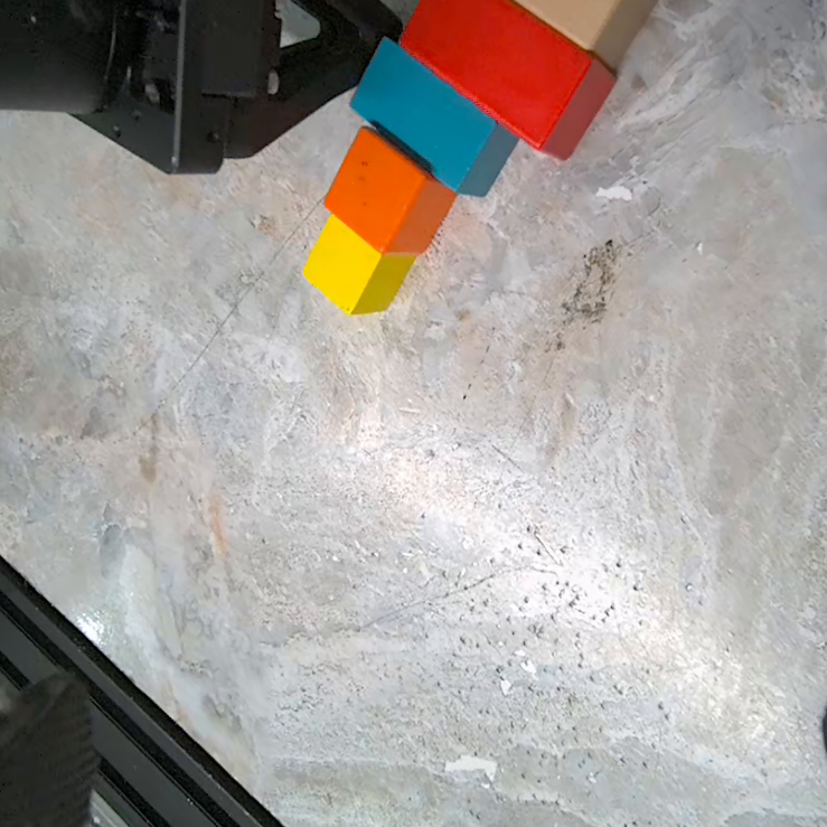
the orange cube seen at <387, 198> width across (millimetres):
38
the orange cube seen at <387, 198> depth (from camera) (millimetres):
249
